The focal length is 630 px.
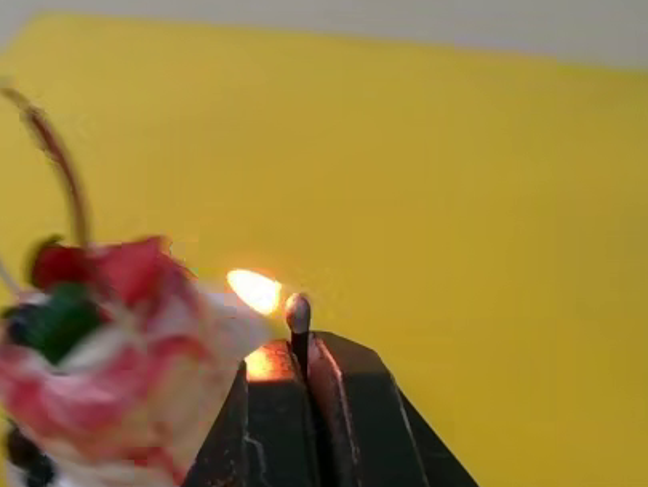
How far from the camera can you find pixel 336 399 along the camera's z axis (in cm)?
7.5

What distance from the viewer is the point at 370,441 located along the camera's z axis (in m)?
0.068

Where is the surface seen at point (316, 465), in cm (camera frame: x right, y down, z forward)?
(-0.1, 2.4, 6.6)

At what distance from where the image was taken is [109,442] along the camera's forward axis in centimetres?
18.7

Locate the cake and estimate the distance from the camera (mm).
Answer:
(109, 380), 180 mm

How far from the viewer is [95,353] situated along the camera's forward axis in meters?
0.180

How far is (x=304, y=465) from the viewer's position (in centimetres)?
6.5

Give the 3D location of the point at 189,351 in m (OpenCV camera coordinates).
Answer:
(-0.043, 0.035, 0.196)

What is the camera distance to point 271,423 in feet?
0.229

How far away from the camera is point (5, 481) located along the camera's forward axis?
24.5 cm

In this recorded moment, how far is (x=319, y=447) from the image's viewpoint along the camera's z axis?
0.074 metres
